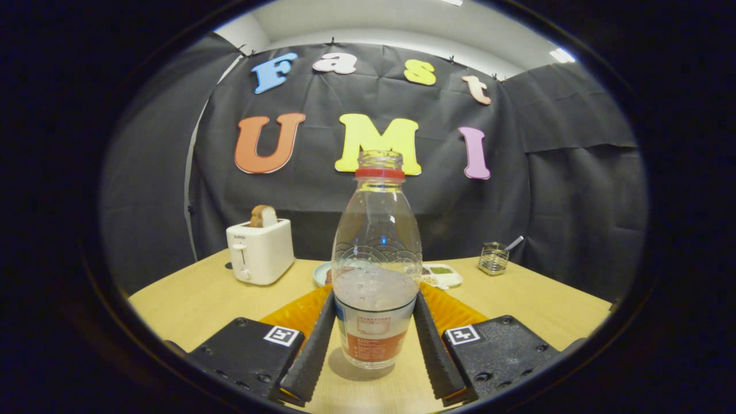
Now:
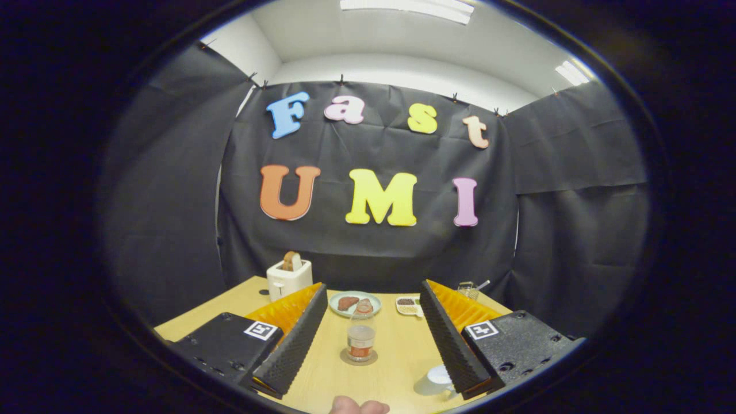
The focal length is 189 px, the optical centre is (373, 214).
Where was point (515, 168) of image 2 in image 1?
[520, 128]
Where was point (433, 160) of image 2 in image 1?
[435, 109]
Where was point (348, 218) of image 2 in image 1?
[338, 166]
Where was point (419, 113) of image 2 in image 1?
[416, 67]
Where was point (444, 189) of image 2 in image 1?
[449, 138]
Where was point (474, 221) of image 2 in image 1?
[486, 173]
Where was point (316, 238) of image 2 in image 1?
[298, 193]
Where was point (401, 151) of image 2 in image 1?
[398, 99]
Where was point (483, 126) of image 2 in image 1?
[483, 85]
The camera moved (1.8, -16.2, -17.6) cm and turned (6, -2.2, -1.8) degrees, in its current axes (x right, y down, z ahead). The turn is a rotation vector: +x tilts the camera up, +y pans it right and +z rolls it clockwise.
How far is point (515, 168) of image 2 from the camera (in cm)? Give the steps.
In image 1: (520, 128)
Lens distortion: too large to triangulate
Depth by eye ≈ 103.8 cm
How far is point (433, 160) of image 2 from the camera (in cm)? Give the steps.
In image 1: (435, 109)
Lens distortion: too large to triangulate
Depth by eye ≈ 100.0 cm
